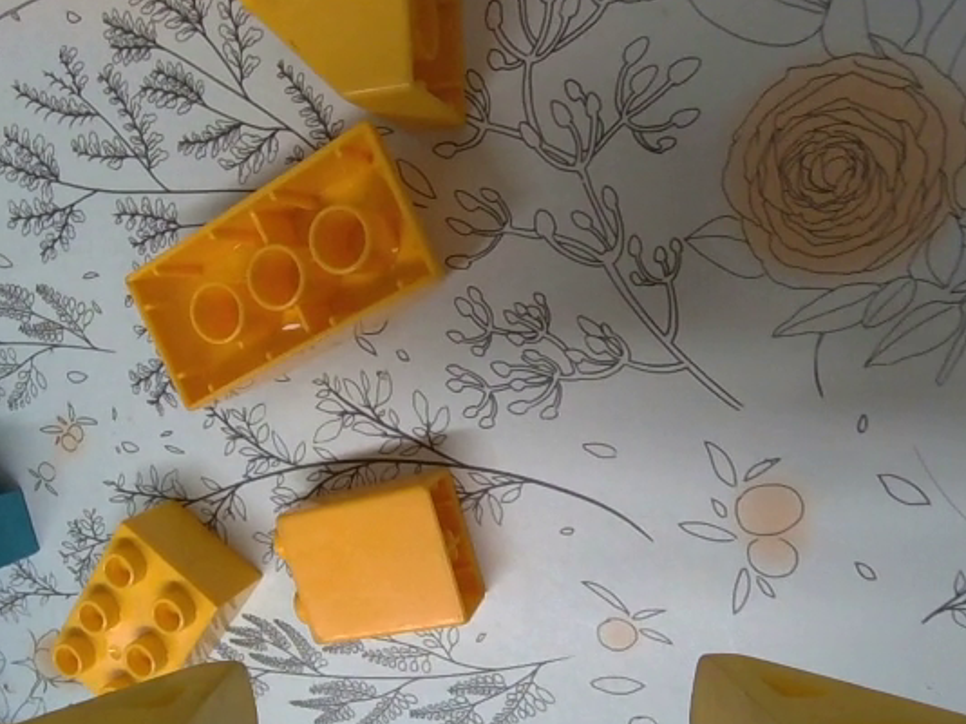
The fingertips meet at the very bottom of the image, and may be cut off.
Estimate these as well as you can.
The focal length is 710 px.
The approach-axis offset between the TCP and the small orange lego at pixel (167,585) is 0.065 meters.
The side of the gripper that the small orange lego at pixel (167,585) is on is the left.
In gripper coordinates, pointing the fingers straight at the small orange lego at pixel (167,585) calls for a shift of 0.071 meters left and 0.033 meters down.
